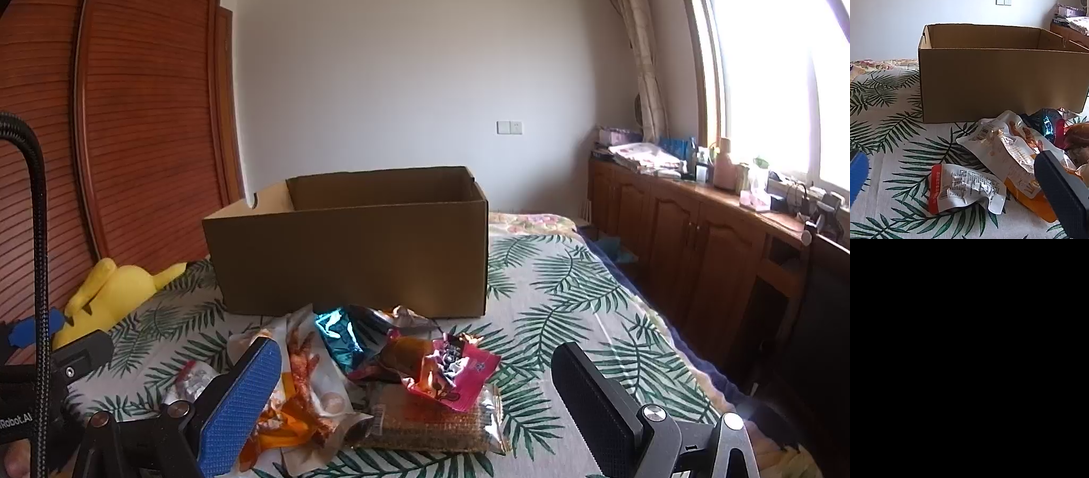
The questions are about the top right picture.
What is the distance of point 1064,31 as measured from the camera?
6.071 ft

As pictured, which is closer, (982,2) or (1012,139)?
(1012,139)

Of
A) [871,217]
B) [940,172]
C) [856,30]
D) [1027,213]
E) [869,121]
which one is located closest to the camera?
[871,217]

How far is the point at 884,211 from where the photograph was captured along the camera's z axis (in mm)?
192

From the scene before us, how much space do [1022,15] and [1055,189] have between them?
2.30 metres

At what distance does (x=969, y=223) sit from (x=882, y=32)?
7.019ft

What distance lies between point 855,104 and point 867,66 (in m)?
0.96

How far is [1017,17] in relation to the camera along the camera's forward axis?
202.2cm

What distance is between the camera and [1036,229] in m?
0.18

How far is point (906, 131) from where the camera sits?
1.017ft

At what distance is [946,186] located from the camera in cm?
21.9

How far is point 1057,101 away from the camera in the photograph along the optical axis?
348mm

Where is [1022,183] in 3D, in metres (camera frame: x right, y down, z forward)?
(0.058, 0.071, 0.220)

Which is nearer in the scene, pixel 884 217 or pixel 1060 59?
pixel 884 217

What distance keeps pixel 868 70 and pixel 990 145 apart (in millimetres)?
1100

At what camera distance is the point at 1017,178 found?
0.23m

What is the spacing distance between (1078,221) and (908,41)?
2196 mm

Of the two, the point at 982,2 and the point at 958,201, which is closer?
the point at 958,201

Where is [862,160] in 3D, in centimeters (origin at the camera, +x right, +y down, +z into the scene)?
(-5.7, 2.4, 10.3)

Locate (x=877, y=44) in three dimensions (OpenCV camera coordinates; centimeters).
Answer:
(-95.6, -76.9, 193.9)

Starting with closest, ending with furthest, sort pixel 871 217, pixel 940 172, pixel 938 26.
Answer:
pixel 871 217 → pixel 940 172 → pixel 938 26

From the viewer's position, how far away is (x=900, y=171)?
0.24 m

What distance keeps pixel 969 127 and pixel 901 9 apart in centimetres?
193.4
